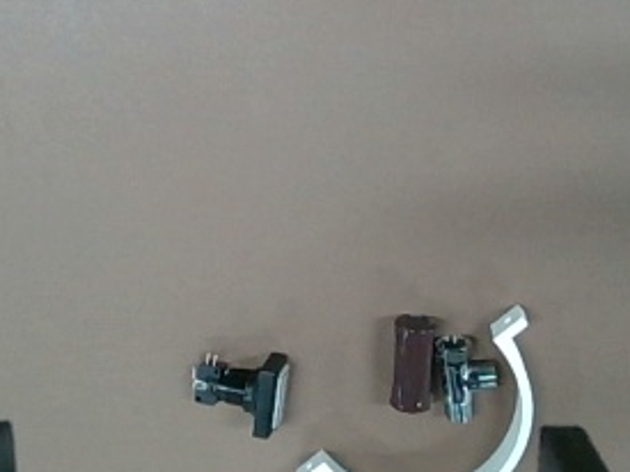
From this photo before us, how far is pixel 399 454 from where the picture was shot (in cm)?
65.6

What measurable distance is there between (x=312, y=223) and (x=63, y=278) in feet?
0.59

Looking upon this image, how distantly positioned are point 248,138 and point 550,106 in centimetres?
20.3

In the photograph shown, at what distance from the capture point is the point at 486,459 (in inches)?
25.72

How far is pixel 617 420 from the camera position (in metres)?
0.64

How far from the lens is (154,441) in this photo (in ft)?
2.17

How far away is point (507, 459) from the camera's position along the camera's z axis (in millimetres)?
637

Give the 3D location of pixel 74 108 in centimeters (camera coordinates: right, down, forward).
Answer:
(-16.2, -8.7, 59.6)

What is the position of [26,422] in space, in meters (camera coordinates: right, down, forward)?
(-0.208, 0.133, 0.660)

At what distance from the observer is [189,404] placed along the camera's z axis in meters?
0.65

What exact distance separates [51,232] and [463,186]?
0.28m

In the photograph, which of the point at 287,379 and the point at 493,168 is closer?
the point at 493,168

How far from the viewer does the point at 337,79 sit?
583mm

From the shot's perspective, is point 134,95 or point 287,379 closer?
point 134,95

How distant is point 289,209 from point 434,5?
16.8 centimetres

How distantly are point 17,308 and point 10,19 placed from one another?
0.661 ft

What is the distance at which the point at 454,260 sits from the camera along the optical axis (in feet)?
2.02

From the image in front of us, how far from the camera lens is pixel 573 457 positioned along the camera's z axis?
0.455ft

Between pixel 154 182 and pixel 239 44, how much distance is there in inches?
4.36

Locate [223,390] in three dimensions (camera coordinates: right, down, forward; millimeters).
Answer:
(-63, 105, 629)
